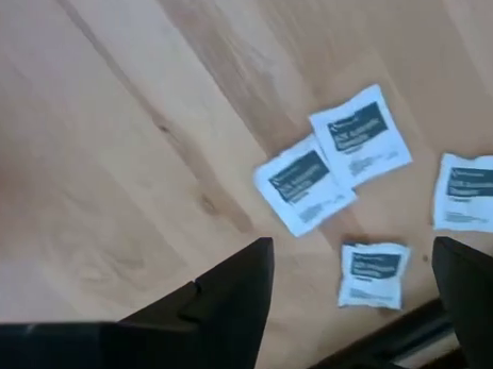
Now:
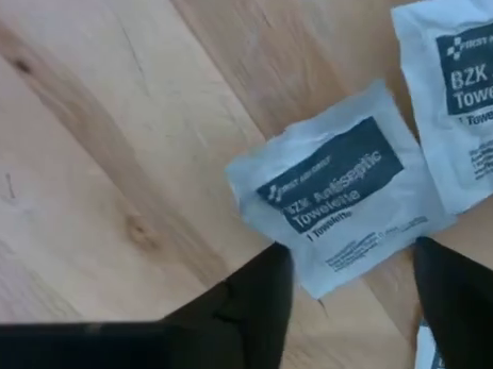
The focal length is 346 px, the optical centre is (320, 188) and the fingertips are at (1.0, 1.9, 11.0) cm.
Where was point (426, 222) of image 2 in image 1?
[343, 198]
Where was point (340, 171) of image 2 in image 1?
[302, 172]
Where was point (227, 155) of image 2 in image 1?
[253, 165]
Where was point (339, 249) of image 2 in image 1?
[304, 210]
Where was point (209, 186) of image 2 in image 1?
[244, 180]
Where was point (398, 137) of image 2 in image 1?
[323, 158]
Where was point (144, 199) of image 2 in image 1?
[212, 188]
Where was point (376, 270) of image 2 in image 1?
[322, 222]
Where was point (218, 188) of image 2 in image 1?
[248, 180]
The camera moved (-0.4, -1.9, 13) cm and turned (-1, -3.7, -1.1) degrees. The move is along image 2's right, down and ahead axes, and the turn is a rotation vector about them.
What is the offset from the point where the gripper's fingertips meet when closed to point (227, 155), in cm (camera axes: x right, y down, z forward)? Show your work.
Match in image 1: (253, 165)
Lens distortion: small
Corrected for the turn = (253, 165) rotated by (1, 3.7, 1.1) degrees = (276, 158)
Disparity in x = 276 - 227 = 49 px
Pixels from centre = 276 - 320 = -44 px
Depth = (focal length · move right - pixels from centre · move ahead) / disparity = (346 · (-0.4) - (-44) · 13) / 49 = (-138.4 - (-572)) / 49 = 433.6 / 49 = 8.8 cm
Right of the camera = (x - centre x) · depth / focal length = (227 - 320) · 8.8 / 346 = -2.4 cm
Down from the camera = (y - centre y) · depth / focal length = (155 - 188) · 8.8 / 346 = -0.8 cm
From the fingertips = (right, down, depth) - fingertips = (-2.4, -0.8, 8.8) - (1.0, 1.9, 11.0) = (-3.4, -2.7, -2.2) cm
Between the fingers? no
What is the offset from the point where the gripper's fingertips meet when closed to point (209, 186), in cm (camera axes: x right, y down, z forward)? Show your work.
Match in image 1: (244, 180)
Lens distortion: small
Corrected for the turn = (244, 180) rotated by (1, 3.7, 1.1) degrees = (267, 173)
Disparity in x = 267 - 209 = 58 px
Pixels from centre = 267 - 320 = -53 px
Depth = (focal length · move right - pixels from centre · move ahead) / disparity = (346 · (-0.4) - (-53) · 13) / 58 = (-138.4 - (-689)) / 58 = 550.6 / 58 = 9.5 cm
Right of the camera = (x - centre x) · depth / focal length = (209 - 320) · 9.5 / 346 = -3.0 cm
Down from the camera = (y - centre y) · depth / focal length = (186 - 188) · 9.5 / 346 = -0.1 cm
From the fingertips = (right, down, depth) - fingertips = (-3.0, -0.1, 9.5) - (1.0, 1.9, 11.0) = (-4.0, -2.0, -1.5) cm
Between the fingers? no
